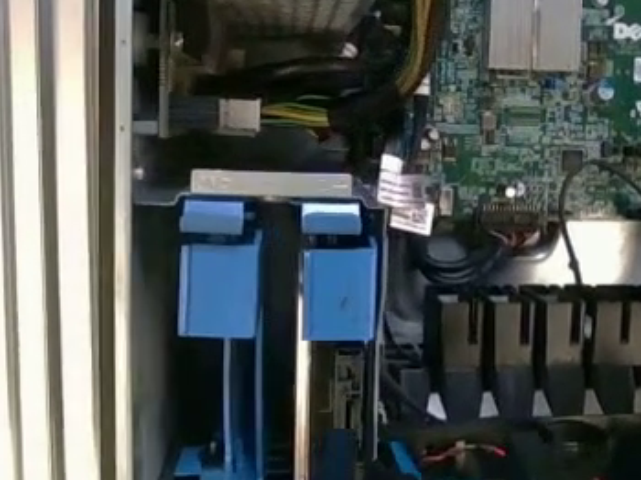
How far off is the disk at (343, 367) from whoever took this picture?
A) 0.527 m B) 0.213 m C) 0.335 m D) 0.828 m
B)
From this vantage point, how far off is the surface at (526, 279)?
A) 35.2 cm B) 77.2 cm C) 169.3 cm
A)
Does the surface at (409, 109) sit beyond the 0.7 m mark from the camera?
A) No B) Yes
A)
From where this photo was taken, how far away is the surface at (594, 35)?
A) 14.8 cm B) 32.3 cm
B)
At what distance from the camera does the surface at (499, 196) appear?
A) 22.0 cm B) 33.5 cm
B)
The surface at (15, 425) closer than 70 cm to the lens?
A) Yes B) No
A)
